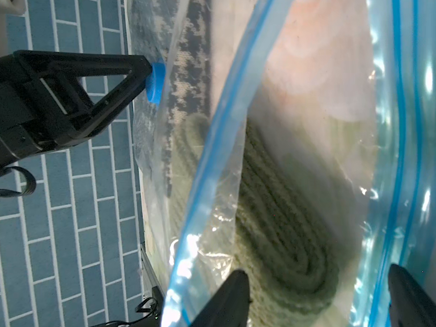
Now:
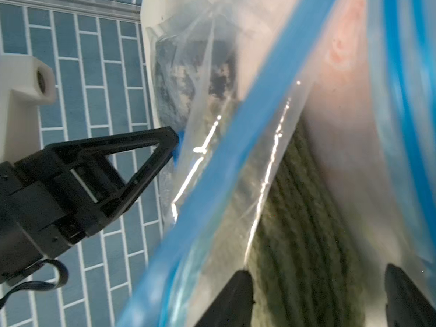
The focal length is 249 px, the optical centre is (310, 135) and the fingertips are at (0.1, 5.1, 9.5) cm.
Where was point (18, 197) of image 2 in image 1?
out of view
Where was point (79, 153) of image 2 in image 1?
[49, 65]
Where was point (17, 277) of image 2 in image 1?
out of view
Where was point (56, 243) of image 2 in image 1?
[25, 144]
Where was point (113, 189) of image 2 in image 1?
[83, 106]
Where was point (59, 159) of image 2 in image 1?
[28, 66]
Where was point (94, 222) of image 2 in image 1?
[64, 132]
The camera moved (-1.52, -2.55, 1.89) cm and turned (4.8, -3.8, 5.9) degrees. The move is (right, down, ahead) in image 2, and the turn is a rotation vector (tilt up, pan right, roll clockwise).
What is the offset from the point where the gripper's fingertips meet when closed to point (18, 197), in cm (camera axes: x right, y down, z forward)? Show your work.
Match in image 1: out of view, so can't triangulate
Depth ≈ 15.5 cm
Right of the camera ≈ -18.3 cm
Down from the camera ≈ 3.5 cm
Offset = (right, down, depth) − fingertips = (-18.3, 3.5, 15.5) − (0.1, 5.1, 9.5) = (-18.4, -1.6, 6.0) cm
Would closing now pinch that exact spot? no
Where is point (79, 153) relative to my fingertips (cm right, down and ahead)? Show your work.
Match in image 1: (49, 65)
Lens distortion: small, but non-square pixels can throw off triangulation
Depth ≈ 18.3 cm
Right of the camera ≈ -17.1 cm
Down from the camera ≈ 1.2 cm
Offset = (right, down, depth) − fingertips = (-17.1, 1.2, 18.3) − (0.1, 5.1, 9.5) = (-17.2, -3.9, 8.8) cm
Would closing now pinch that exact spot? no
